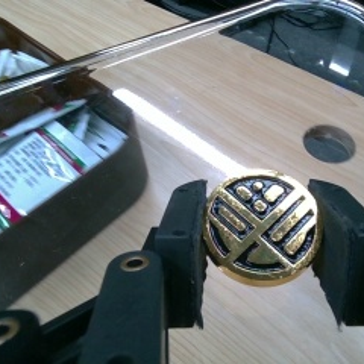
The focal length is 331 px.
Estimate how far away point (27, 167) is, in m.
0.222
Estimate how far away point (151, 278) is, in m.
0.063
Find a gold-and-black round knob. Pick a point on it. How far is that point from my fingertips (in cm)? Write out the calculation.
Where the fingertips would meet: pixel (254, 201), depth ≈ 11.2 cm
Gold-and-black round knob: pixel (261, 226), depth ≈ 8.7 cm
Forward = object depth − fingertip depth = 8.7 − 11.2 = -2.5 cm
Right of the fingertips ≈ 0.0 cm
Down from the fingertips ≈ 0.5 cm
Distance = √(forward² + right² + down²) = √((-2.5)² + 0.0² + 0.5²) = 2.5 cm
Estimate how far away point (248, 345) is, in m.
0.208
